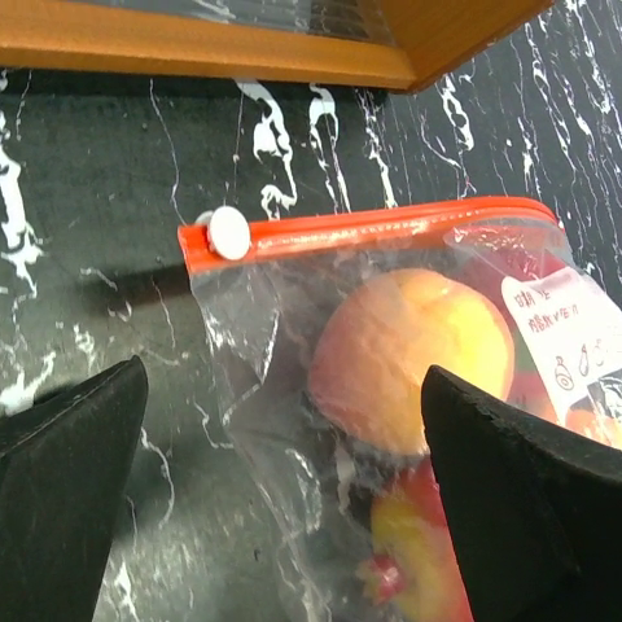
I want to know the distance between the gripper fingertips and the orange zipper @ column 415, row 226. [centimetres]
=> 8.3 cm
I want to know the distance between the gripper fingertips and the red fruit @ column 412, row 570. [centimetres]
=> 9.6 cm
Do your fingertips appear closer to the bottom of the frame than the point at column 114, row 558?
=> no
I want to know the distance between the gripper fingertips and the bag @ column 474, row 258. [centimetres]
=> 9.7 cm
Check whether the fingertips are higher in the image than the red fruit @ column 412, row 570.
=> yes
